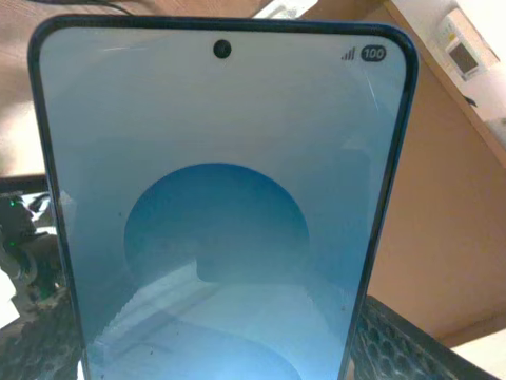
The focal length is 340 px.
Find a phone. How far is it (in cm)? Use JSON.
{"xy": [224, 121], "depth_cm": 6.9}
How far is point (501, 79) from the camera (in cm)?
63.0
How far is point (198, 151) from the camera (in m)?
0.072
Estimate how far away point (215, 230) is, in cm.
7.8
